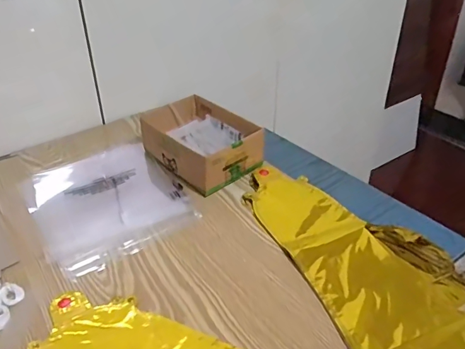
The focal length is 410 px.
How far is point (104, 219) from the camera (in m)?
0.603
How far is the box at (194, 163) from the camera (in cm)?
67.3
